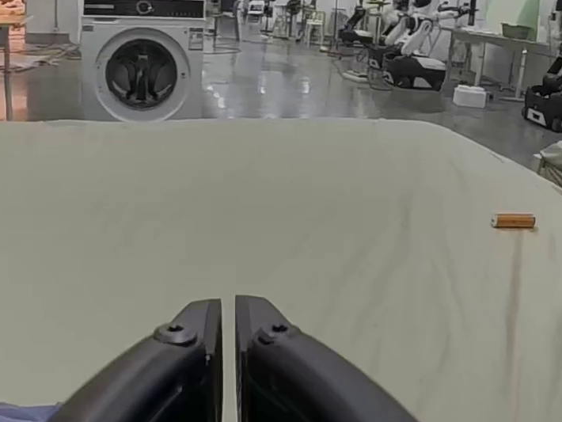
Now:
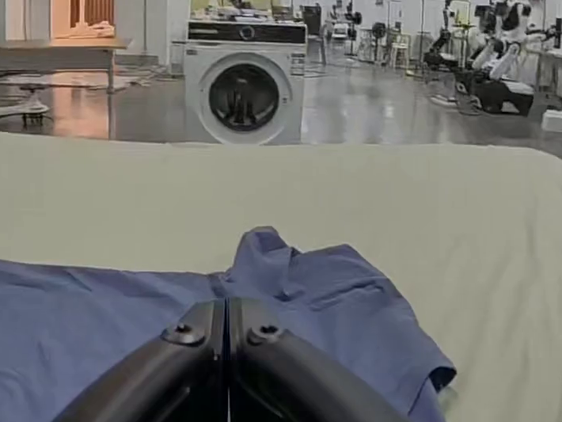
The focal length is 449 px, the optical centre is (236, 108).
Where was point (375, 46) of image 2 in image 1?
[290, 22]
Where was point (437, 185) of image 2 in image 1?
[312, 160]
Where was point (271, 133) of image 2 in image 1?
[169, 110]
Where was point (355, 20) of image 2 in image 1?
out of view
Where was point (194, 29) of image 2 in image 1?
[90, 4]
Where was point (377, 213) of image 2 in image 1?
[238, 190]
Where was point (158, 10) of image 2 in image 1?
out of view
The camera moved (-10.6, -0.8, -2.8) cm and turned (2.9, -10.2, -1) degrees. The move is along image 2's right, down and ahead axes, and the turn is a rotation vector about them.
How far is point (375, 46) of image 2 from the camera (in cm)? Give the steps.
Match in image 1: (290, 22)
Lens distortion: small
Corrected for the turn = (290, 22) rotated by (-2.9, 10.2, 1) degrees = (374, 44)
Shift in y = 44 - 46 = -2 px, too small to triangulate
Depth ≈ 797.1 cm
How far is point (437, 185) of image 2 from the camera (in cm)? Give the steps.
Match in image 1: (312, 160)
Lens distortion: too large to triangulate
Depth ≈ 81.5 cm
